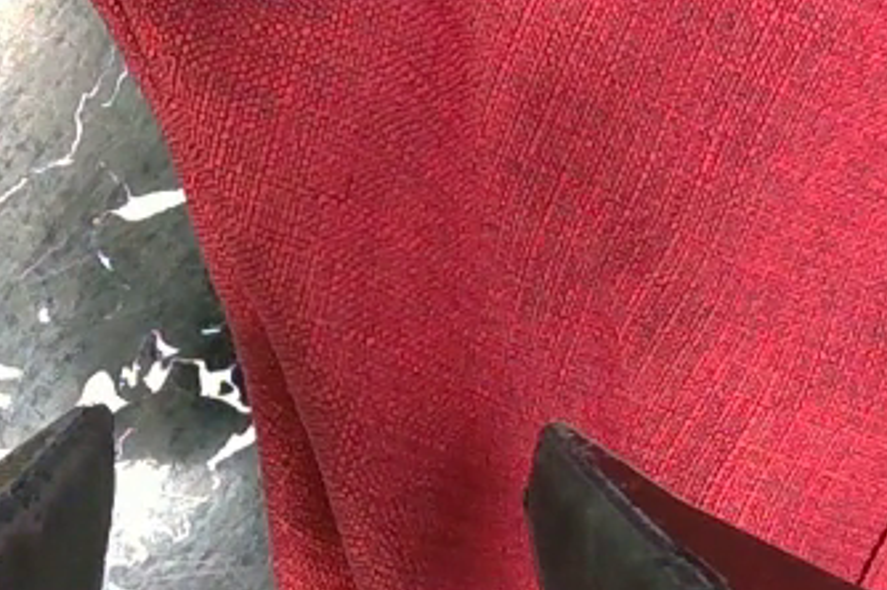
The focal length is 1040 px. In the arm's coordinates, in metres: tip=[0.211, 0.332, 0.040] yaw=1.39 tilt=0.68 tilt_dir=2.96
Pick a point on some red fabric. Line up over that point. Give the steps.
Red fabric: pixel (697, 112)
Going straight down, the gripper lands at: (309, 446)
Offset right in the image ≈ 0.060 m
Offset up in the image ≈ 0.048 m
Image right, in the arm's axes = (cos(yaw), sin(yaw)) = (cos(1.39), sin(1.39)) = (0.180, 0.984)
Image up, in the arm's axes = (-sin(yaw), cos(yaw)) = (-0.984, 0.180)
Move = offset right × image right + offset up × image up = 0.060 × (0.180, 0.984) + 0.048 × (-0.984, 0.180) = (-0.036, 0.068) m
Target = tip + move = (0.211, 0.332) + (-0.036, 0.068) = (0.175, 0.400) m
Distance to move = √((-0.036)² + 0.068²) = 0.077 m
Lined up already (within 0.02 m)? 0.077 ≥ 0.02, so no
